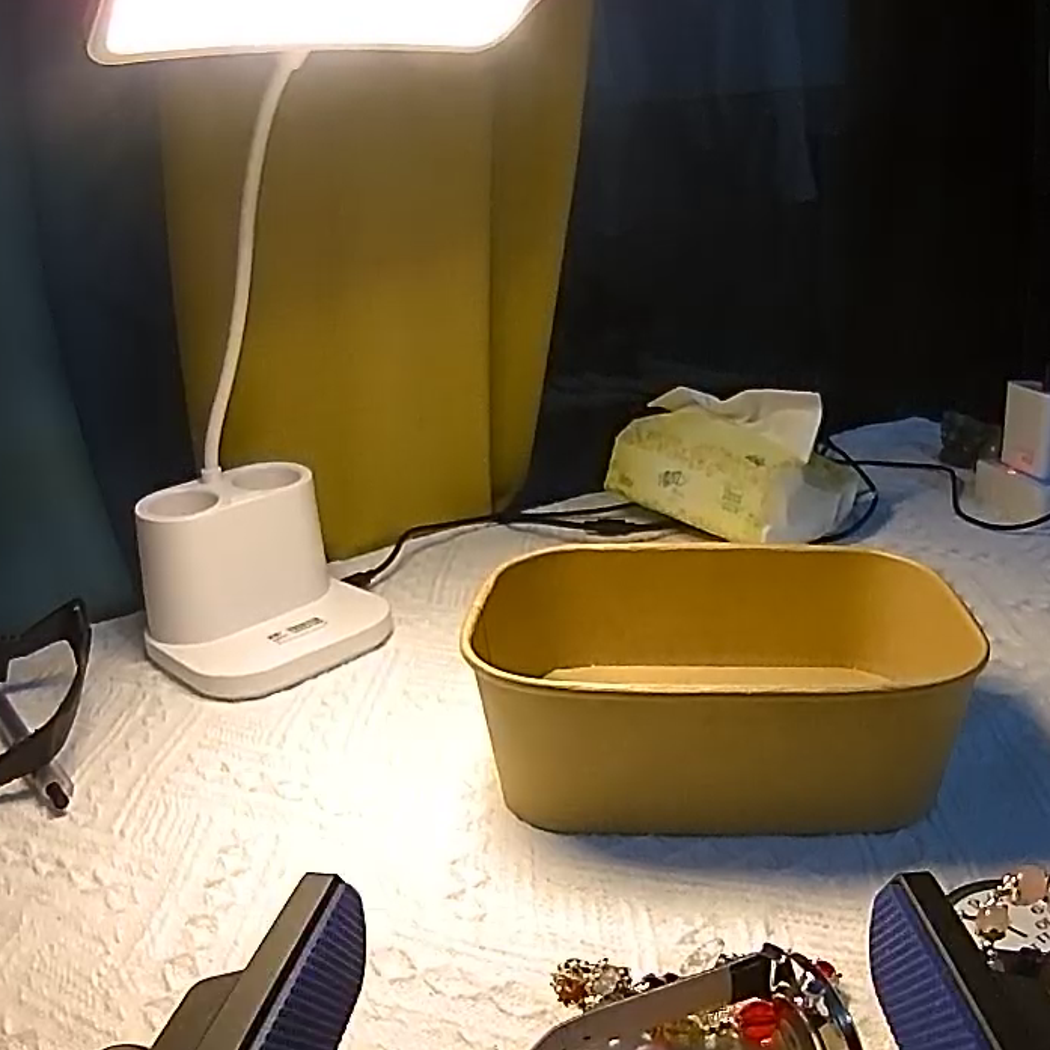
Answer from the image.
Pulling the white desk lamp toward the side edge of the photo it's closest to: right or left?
Left.
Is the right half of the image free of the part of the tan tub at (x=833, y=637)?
No.
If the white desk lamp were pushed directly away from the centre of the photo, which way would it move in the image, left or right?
Left.
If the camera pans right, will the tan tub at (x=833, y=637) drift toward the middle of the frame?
Yes.
